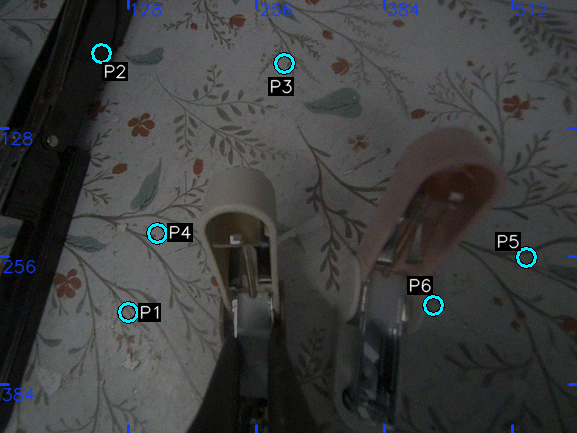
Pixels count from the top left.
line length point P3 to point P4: 12.5 centimetres
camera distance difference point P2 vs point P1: 2.2 centimetres
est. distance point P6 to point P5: 5.0 centimetres
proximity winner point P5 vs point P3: Point P5
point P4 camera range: 13.0 centimetres
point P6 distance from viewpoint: 12.8 centimetres
